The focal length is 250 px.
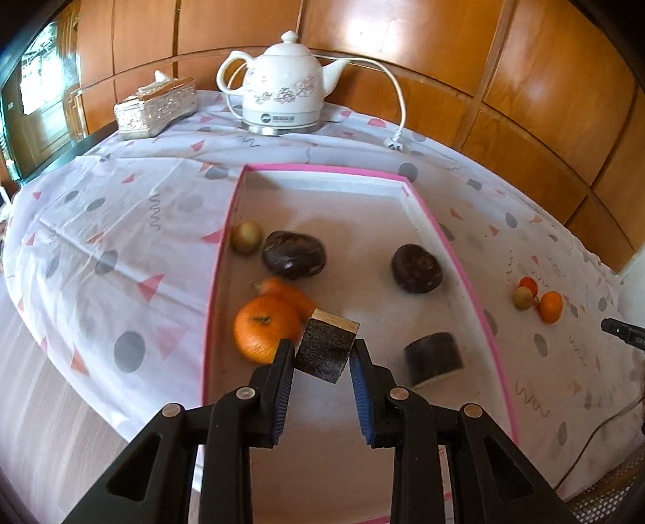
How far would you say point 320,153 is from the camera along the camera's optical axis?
0.305 metres

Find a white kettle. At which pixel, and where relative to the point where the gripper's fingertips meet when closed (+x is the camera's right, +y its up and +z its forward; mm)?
[282,87], offset (-59, 338, 166)

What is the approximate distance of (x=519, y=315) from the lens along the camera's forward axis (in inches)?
8.36

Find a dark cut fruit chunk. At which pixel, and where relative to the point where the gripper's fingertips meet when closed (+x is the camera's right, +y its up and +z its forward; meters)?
(327, 349), offset (0.003, 0.006, -0.028)

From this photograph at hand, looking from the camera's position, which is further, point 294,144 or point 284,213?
point 294,144

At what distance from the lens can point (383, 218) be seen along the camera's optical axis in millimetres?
250

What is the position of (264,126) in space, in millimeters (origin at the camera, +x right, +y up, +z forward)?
(-96, 262, 354)

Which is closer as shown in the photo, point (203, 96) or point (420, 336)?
point (420, 336)

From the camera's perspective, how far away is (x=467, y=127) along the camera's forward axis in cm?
37.2

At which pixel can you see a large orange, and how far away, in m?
[262, 333], 0.123 m

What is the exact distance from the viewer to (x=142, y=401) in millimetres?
118

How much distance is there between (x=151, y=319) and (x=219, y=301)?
0.197ft

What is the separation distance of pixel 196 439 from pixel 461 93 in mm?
590

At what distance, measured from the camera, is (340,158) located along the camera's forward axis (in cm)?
30.9

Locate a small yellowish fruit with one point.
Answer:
[246, 237]

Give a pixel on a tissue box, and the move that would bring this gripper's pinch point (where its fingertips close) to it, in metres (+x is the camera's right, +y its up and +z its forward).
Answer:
(155, 105), offset (-0.321, 0.377, 0.178)

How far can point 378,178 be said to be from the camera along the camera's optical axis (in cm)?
26.0

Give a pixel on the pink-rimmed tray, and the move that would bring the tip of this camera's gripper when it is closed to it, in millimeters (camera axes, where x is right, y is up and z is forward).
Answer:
[363,309], offset (31, 14, 50)

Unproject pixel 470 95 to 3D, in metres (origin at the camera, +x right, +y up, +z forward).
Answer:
(0.295, 0.367, 0.317)

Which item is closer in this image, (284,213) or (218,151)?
(284,213)

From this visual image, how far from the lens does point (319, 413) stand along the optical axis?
132mm

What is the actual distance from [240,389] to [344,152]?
0.323 metres

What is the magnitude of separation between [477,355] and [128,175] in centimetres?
47.0
